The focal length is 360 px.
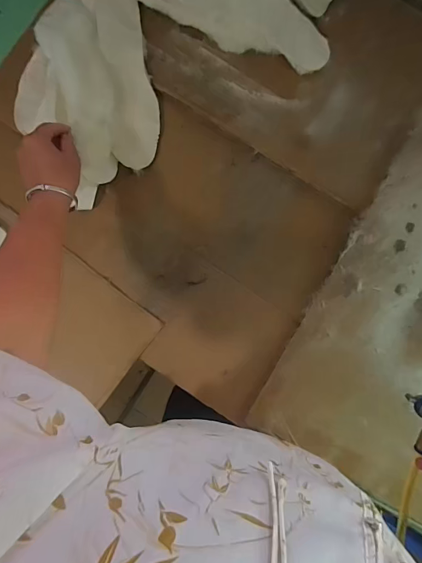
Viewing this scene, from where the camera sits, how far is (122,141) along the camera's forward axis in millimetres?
549

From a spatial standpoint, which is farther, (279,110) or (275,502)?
(279,110)

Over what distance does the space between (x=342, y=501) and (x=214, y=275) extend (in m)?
0.343

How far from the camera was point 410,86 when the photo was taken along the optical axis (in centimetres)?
55.0

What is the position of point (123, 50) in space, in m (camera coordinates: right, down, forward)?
(-0.134, -0.356, 0.549)

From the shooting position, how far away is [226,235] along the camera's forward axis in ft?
1.840

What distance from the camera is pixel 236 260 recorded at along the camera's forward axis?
558mm

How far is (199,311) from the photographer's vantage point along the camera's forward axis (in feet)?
1.855

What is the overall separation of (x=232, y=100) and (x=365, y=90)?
213 mm

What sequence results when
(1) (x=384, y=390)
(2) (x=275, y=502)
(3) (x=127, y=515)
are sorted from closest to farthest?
(3) (x=127, y=515) < (2) (x=275, y=502) < (1) (x=384, y=390)

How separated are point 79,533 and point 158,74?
592 millimetres

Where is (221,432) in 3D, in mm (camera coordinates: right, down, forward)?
(11, 147, 348)

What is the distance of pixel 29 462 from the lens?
0.204 metres

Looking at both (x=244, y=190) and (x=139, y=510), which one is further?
(x=244, y=190)

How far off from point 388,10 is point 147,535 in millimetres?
762

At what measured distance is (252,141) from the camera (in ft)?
1.820

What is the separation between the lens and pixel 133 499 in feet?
0.720

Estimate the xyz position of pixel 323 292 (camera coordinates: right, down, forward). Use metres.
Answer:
(0.173, 0.016, 0.540)

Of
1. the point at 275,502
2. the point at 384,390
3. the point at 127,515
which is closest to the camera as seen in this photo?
the point at 127,515

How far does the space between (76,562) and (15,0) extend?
0.782 meters

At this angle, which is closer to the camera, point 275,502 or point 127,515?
point 127,515

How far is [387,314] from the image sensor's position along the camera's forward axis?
1.753 feet

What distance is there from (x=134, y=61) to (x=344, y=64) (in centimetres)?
33.3
